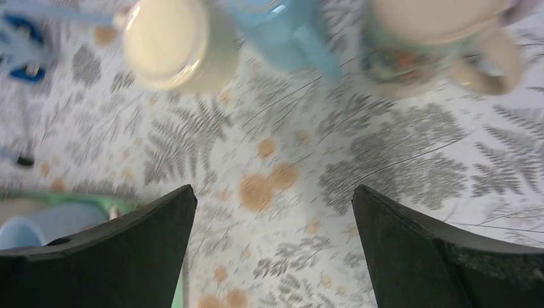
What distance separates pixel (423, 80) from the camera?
21.5 centimetres.
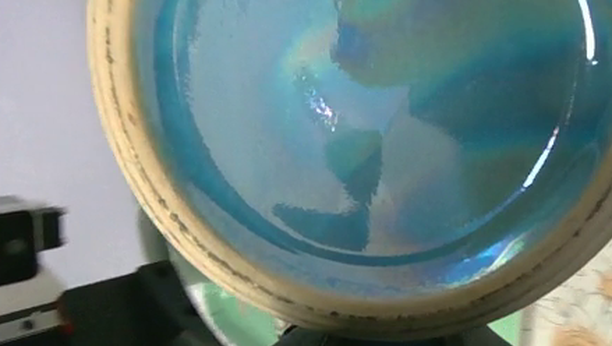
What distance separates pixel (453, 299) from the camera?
8.7 centimetres.
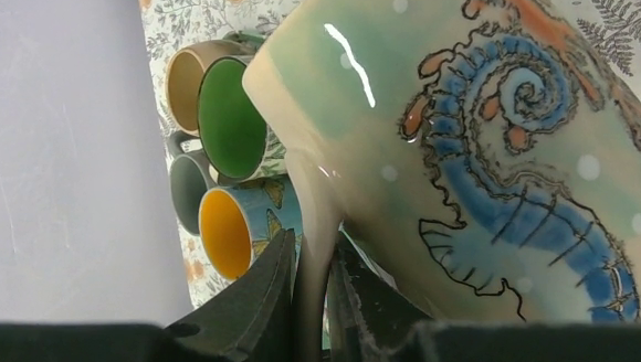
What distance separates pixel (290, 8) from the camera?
48.6 centimetres.
